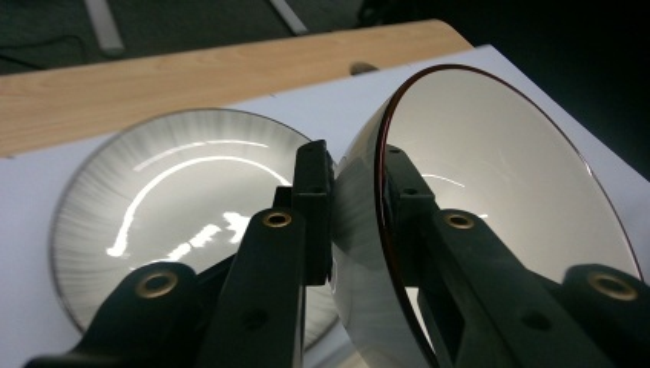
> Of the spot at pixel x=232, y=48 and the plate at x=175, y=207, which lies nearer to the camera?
plate at x=175, y=207
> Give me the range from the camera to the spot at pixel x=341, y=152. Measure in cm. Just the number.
30.7
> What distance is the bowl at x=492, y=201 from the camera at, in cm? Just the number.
15.4
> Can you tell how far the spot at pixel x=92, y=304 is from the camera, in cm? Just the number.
16.9
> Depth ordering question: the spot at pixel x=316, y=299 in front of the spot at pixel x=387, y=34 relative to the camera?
yes
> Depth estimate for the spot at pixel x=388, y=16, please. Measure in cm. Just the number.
129.9
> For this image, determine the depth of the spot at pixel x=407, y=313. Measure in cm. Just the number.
7.0
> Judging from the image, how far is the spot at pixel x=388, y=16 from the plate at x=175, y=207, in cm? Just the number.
131.3
